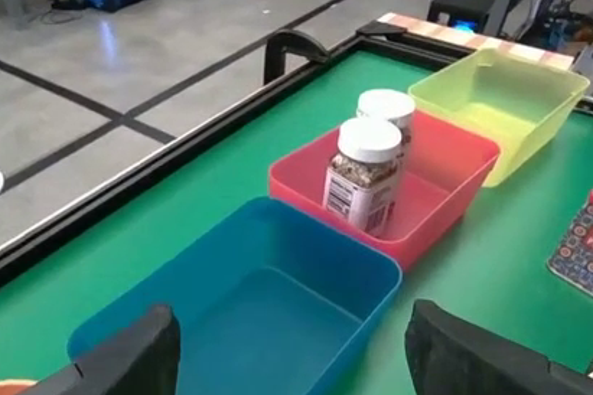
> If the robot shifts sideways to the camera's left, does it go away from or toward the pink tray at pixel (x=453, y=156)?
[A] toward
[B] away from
[B]
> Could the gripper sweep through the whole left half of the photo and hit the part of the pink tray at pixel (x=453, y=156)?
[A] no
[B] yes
[A]
